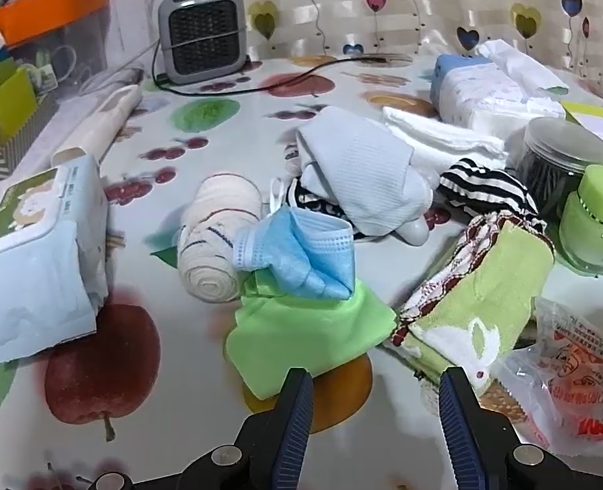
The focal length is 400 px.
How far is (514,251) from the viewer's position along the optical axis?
196 millimetres

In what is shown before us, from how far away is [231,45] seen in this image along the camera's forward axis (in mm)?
506

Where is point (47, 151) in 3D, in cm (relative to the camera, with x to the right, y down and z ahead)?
(-34.4, -12.7, 44.5)

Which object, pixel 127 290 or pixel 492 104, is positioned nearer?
pixel 127 290

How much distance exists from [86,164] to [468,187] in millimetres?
272

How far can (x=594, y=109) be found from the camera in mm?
346

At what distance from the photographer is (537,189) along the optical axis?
25.4 cm

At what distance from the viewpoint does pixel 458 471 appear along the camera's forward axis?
82 millimetres

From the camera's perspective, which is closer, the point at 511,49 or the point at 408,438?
the point at 408,438

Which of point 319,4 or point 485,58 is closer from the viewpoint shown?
point 485,58

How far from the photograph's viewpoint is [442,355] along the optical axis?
6.27 inches

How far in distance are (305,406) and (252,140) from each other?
305 mm

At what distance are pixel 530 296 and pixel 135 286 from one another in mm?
236

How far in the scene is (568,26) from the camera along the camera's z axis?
0.569m

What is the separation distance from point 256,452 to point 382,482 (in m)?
0.095

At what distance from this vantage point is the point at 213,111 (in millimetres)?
437

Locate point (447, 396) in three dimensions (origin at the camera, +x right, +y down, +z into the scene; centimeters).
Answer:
(4.0, 4.2, 10.0)

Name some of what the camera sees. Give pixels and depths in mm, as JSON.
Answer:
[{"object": "striped sock", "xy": [489, 198], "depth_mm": 224}, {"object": "tissue pack", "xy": [485, 91], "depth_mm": 284}, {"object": "pale blue garment", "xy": [362, 172], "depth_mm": 220}, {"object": "rolled bandage", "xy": [216, 244], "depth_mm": 203}, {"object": "green cloth", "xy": [304, 328], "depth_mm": 197}, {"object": "blue face mask", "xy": [304, 250], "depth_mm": 183}]
